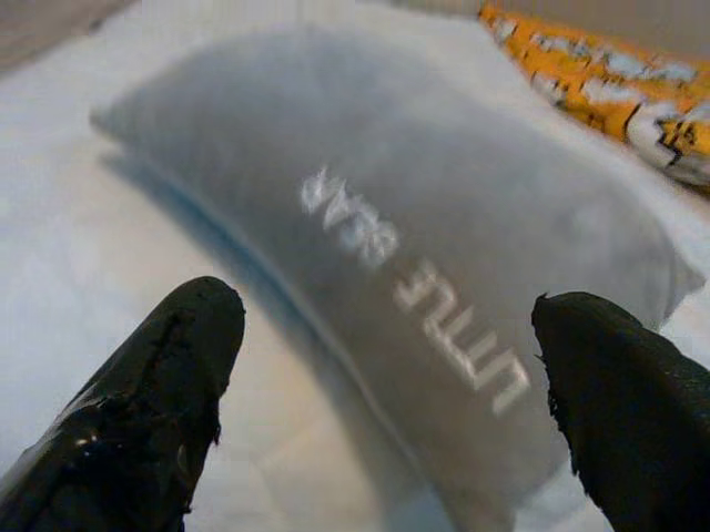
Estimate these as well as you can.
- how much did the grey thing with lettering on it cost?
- i can't tell what it cost from a photo.
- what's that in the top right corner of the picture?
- it's something soft-looking, maybe a cushion or fabric, in orange with a white and black pattern.
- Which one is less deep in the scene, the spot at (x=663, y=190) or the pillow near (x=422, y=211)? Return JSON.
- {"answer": "pillow near (x=422, y=211)"}
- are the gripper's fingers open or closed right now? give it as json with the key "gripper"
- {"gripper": "open"}
